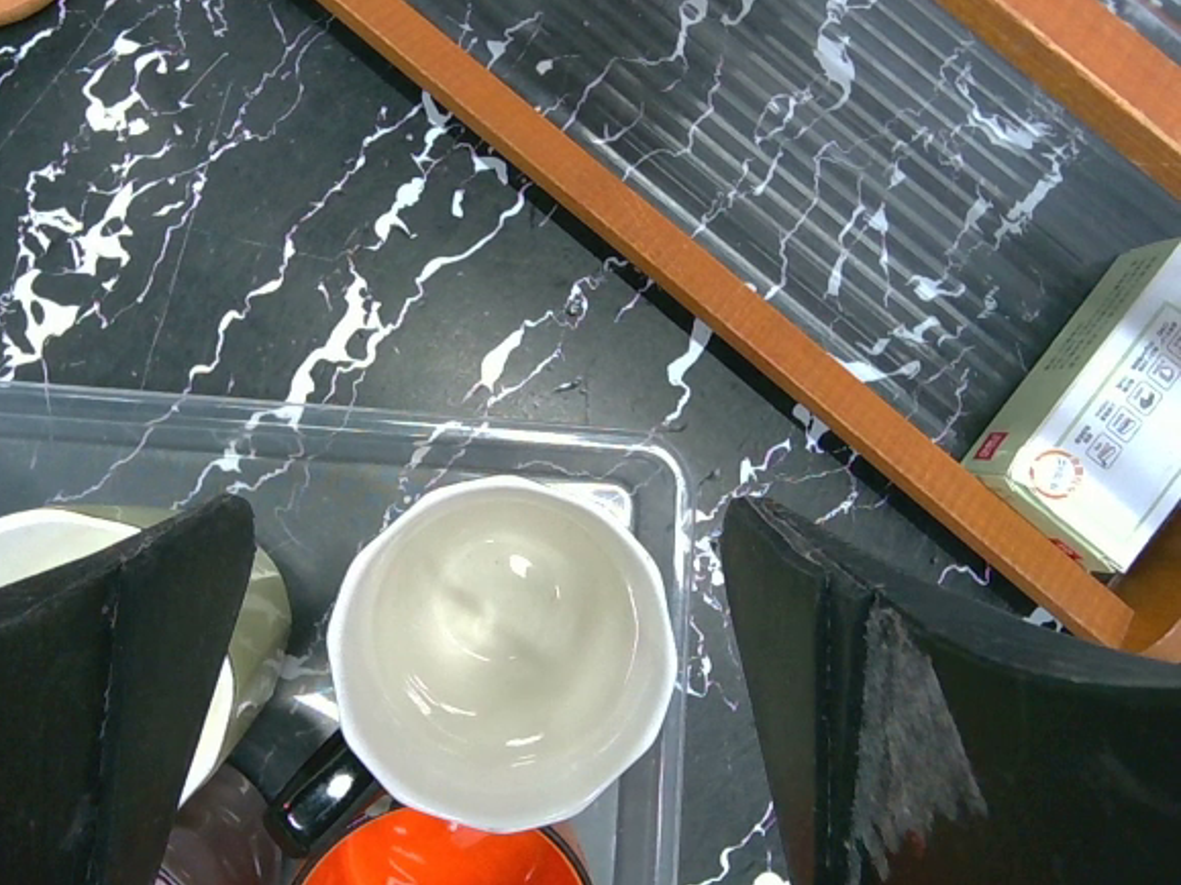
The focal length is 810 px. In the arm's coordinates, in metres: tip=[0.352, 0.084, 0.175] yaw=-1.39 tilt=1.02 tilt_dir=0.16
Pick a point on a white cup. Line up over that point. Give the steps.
White cup: pixel (566, 637)
Spot straight below the gripper: (484, 515)
Error right in the picture ≈ 0.023 m
Error up in the picture ≈ -0.033 m
Picture right, in the arm's axes = (cos(yaw), sin(yaw)) = (cos(-1.39), sin(-1.39)) = (0.180, -0.984)
Picture up, in the arm's axes = (-sin(yaw), cos(yaw)) = (0.984, 0.180)
Move = error right × picture right + error up × picture up = 0.023 × (0.180, -0.984) + (-0.033) × (0.984, 0.180) = (-0.028, -0.029) m
New position = tip + move = (0.352, 0.084) + (-0.028, -0.029) = (0.324, 0.055) m
Length of the move = √((-0.028)² + (-0.029)²) = 0.040 m
Lined up already (within 0.02 m)? 0.040 ≥ 0.02, so no
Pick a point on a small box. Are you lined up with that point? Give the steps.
Small box: pixel (1080, 451)
Spot straight below the gripper: (484, 515)
Error right in the picture ≈ 0.209 m
Error up in the picture ≈ 0.023 m
Picture right, in the arm's axes = (cos(yaw), sin(yaw)) = (cos(-1.39), sin(-1.39)) = (0.180, -0.984)
Picture up, in the arm's axes = (-sin(yaw), cos(yaw)) = (0.984, 0.180)
Move = error right × picture right + error up × picture up = 0.209 × (0.180, -0.984) + 0.023 × (0.984, 0.180) = (0.060, -0.202) m
New position = tip + move = (0.352, 0.084) + (0.060, -0.202) = (0.412, -0.118) m
Length of the move = √(0.060² + (-0.202)²) = 0.211 m
Lined up (within 0.02 m)? 0.211 ≥ 0.02, so no
